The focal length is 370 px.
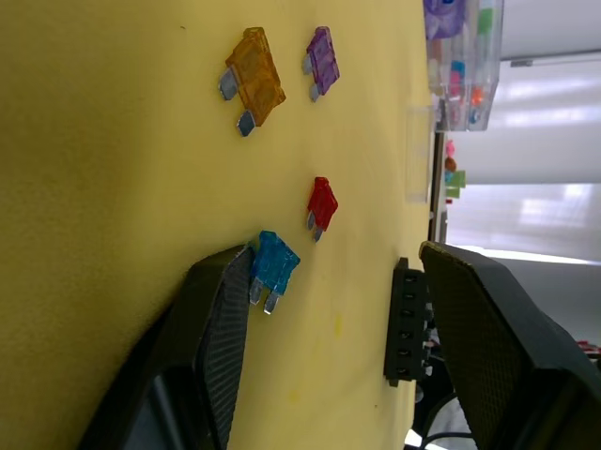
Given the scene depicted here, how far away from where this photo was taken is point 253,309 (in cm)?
10.0

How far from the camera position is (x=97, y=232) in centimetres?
5.6

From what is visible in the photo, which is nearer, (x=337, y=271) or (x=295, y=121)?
(x=295, y=121)

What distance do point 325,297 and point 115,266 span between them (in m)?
0.100

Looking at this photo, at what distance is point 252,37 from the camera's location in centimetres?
8.3

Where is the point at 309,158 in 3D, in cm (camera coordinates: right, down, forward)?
(0.5, -2.2, 12.6)

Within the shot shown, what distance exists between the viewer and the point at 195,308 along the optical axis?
0.200 feet

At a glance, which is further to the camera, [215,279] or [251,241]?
[251,241]

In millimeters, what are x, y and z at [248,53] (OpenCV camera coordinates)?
(-11, -38, 83)

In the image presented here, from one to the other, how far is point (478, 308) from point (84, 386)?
0.224 ft

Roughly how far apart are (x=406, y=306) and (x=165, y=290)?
10.31 inches

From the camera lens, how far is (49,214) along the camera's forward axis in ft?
0.164

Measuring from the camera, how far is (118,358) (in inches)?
2.42

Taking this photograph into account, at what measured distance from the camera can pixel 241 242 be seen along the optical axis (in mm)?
94

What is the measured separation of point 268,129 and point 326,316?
0.084 m

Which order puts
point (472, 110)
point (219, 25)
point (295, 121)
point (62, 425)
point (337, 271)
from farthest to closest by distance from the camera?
point (472, 110)
point (337, 271)
point (295, 121)
point (219, 25)
point (62, 425)

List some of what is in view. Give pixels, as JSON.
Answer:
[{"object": "faint transparent rectangle", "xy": [415, 155]}]

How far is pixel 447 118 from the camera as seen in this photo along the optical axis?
2.463 ft
